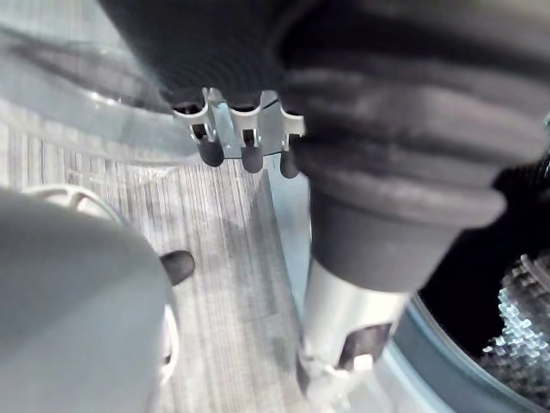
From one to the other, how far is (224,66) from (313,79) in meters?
0.03

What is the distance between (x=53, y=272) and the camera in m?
0.13

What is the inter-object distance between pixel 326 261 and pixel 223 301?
1.796 ft

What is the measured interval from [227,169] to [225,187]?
4.4cm

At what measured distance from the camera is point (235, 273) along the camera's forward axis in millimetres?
589

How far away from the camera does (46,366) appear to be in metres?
0.14

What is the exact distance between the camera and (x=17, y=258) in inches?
4.74

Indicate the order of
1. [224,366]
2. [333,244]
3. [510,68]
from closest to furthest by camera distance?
[510,68] < [333,244] < [224,366]

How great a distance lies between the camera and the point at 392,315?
7.3cm

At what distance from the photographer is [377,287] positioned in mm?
68

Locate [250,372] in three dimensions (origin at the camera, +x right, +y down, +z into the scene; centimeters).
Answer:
(-6.2, 34.0, 56.0)

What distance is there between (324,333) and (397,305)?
2.4 centimetres

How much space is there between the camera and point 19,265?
119 millimetres

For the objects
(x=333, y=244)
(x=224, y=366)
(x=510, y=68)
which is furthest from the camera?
(x=224, y=366)

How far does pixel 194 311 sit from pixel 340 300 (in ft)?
1.80

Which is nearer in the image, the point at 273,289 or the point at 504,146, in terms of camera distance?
the point at 504,146

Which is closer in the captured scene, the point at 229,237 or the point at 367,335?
the point at 367,335

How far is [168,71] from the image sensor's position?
0.08 m

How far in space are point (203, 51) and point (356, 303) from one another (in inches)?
3.10

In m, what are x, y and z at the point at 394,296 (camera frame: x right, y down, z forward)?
(0.031, 0.022, 0.070)

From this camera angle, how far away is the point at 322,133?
0.198 ft

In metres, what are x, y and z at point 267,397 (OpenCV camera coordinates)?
(-0.025, 0.391, 0.559)

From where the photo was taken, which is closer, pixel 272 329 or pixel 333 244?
pixel 333 244
